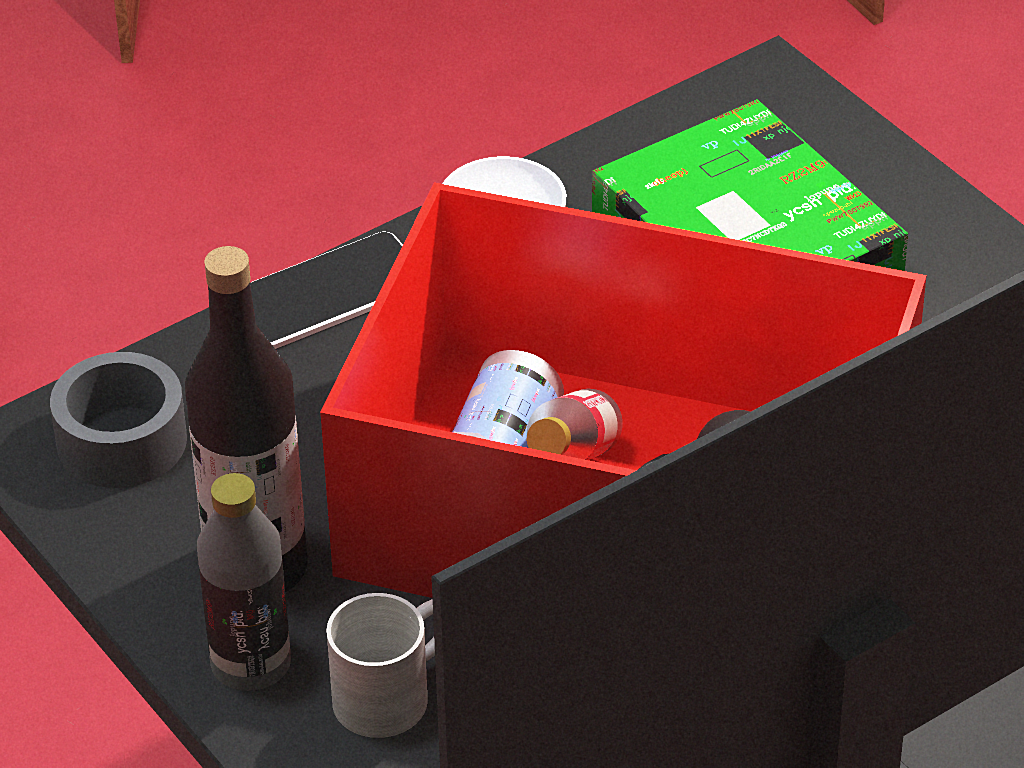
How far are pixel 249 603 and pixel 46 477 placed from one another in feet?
0.958

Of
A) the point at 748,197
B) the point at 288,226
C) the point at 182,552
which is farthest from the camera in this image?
the point at 288,226

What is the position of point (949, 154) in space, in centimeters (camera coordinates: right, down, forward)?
(53.2, -27.9, 394.9)

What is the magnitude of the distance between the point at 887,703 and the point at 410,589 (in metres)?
0.478

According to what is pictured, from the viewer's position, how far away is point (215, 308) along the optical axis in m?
2.226

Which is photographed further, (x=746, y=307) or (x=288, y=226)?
(x=288, y=226)

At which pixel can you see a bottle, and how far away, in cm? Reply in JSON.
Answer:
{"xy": [245, 410], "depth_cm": 226.1}

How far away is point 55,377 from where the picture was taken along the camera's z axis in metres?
3.687

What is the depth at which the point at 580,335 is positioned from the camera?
99.35 inches

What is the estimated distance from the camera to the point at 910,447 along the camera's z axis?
6.311ft

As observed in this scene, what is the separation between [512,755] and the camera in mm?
1863

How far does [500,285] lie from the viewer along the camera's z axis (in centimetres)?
251.3

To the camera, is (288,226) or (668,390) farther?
(288,226)

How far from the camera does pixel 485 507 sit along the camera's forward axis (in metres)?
2.307

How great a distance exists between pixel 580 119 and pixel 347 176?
0.302 meters

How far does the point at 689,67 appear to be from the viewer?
407.8 centimetres

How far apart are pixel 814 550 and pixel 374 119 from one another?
2.156 m

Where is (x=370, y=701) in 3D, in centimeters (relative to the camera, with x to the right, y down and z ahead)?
(-9.9, 22.2, 226.9)
